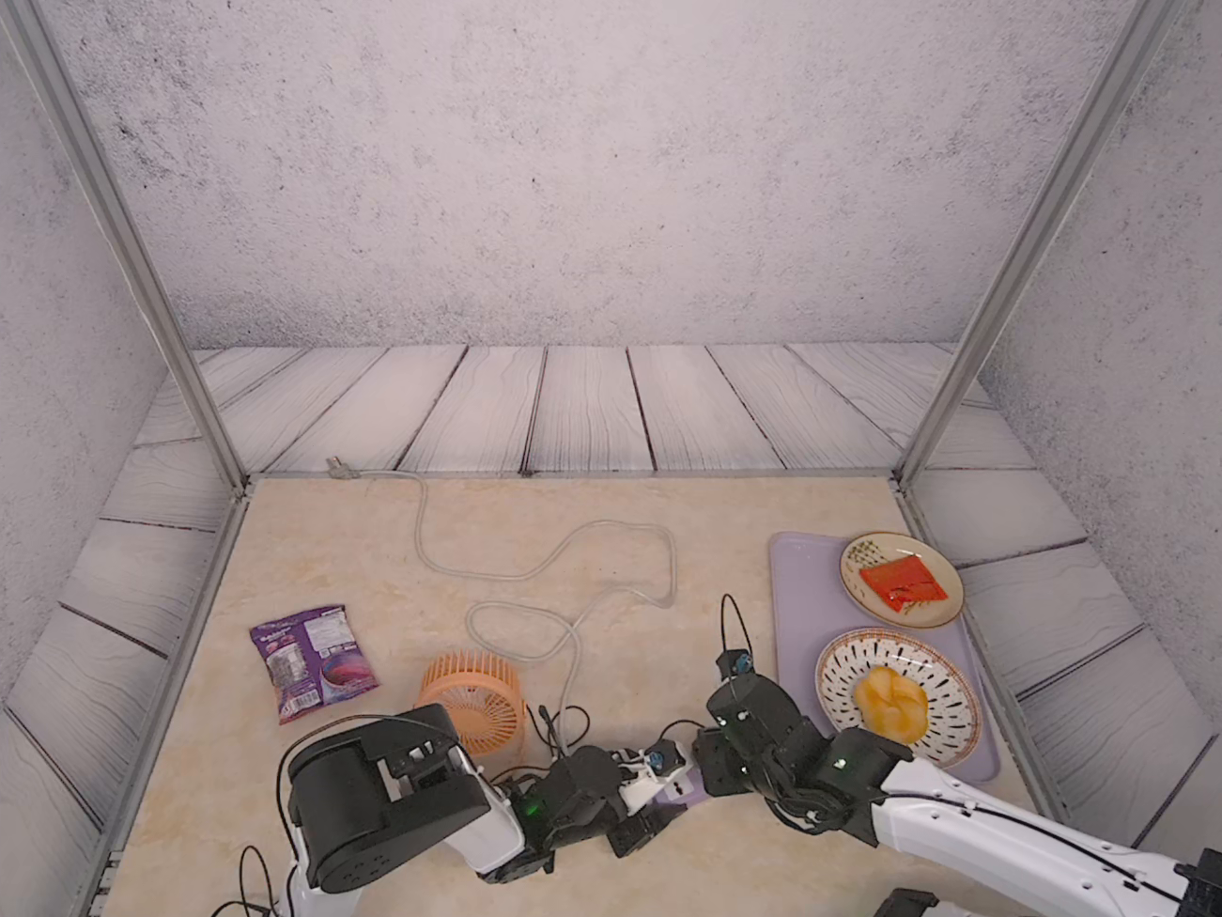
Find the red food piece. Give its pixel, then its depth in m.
(903, 582), 1.059 m
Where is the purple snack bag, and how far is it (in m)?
(316, 659), 0.974 m
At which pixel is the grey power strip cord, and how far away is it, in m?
(502, 623), 1.045 m
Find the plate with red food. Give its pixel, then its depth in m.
(901, 581), 1.059 m
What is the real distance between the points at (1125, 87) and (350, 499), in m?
1.148
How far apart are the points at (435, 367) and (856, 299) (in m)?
0.628
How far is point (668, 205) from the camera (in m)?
0.920
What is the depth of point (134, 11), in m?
0.757
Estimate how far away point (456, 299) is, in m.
1.023
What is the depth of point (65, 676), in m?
0.820
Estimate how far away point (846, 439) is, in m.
1.221
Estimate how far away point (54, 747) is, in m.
0.803
